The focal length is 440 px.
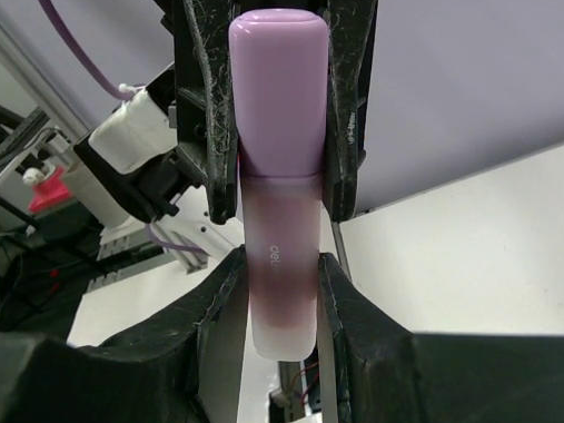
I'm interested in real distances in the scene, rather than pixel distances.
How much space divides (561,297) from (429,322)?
0.179 metres

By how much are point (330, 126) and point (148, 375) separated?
0.088 m

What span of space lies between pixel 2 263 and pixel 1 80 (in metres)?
1.109

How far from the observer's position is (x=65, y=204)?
1385mm

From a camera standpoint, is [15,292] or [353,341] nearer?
[353,341]

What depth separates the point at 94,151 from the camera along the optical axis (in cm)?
47.4

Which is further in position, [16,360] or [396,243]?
[396,243]

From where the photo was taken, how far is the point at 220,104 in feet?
0.399

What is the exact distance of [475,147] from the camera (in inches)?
31.62

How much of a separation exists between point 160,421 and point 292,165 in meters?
0.078

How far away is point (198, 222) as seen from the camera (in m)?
0.529

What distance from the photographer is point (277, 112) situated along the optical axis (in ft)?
0.372

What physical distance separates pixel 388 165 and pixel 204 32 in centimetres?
72.2

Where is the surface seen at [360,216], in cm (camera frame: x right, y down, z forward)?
(15.3, 1.0, 84.3)

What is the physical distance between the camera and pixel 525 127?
0.779 metres

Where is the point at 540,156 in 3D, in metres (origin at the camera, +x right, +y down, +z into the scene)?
(0.466, -0.099, 0.763)

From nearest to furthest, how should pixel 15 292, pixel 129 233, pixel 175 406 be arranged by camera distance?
1. pixel 175 406
2. pixel 129 233
3. pixel 15 292

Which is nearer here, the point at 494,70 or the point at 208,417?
the point at 208,417

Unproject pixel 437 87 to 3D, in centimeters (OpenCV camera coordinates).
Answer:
(26.3, -21.0, 72.1)

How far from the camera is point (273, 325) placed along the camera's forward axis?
155mm

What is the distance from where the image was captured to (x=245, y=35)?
10.5 cm

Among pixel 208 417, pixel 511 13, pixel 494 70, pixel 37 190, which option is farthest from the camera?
pixel 37 190

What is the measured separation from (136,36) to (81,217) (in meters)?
1.160
